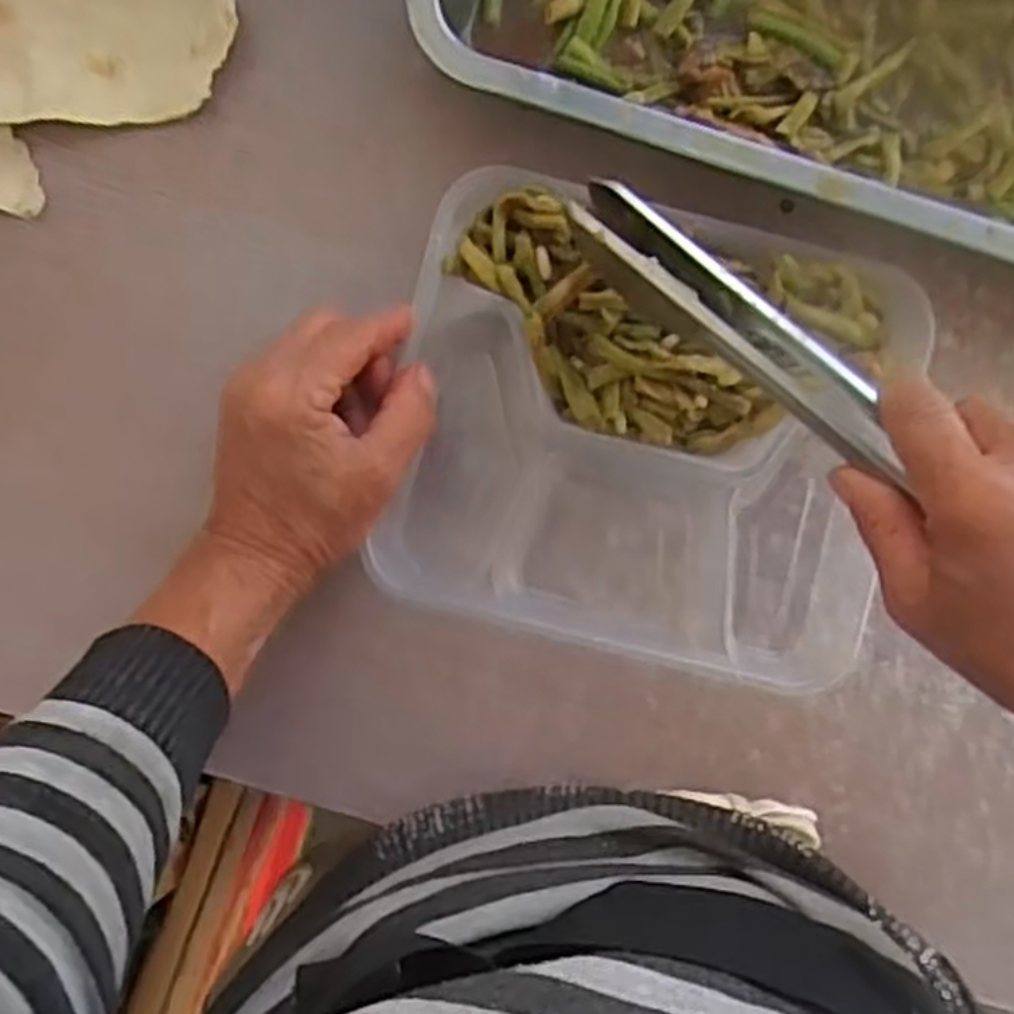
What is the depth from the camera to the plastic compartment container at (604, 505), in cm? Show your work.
Edges: (423, 250), (925, 373)
Physical size parallel to the image plane ≈ 21.8 cm
Size in the image = √((925 - 423)² + (373 - 250)²) = 517 px
Focal length ≈ 1030 px
Depth = focal length × physical size / size in the image = 1030 × 21.8 / 517 = 43.4 cm
